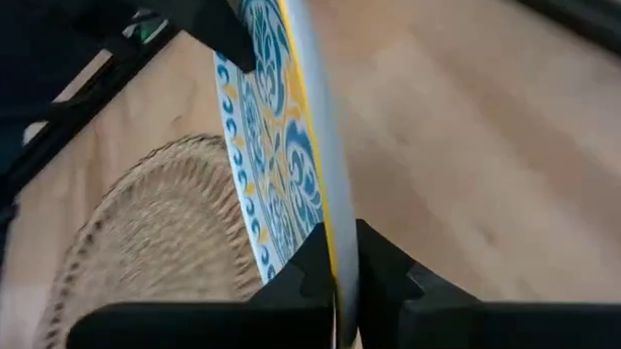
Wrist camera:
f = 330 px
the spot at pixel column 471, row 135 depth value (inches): 10
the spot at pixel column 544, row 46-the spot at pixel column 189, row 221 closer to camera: spot at pixel column 544, row 46
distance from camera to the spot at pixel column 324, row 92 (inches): 3
